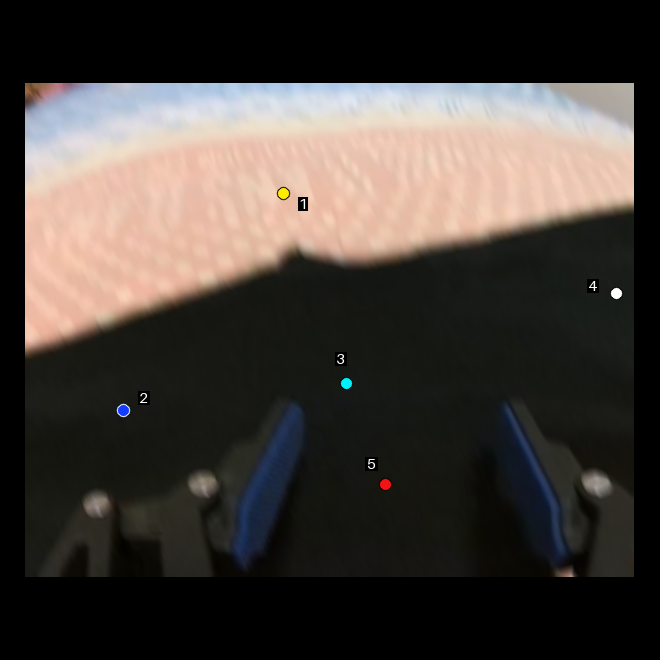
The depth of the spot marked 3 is 5 in.
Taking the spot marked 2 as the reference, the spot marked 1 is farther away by 5 in.
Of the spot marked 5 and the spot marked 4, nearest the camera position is the spot marked 5.
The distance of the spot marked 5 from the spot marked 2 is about 4 in.
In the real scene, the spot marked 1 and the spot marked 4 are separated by 8 in, point to point.
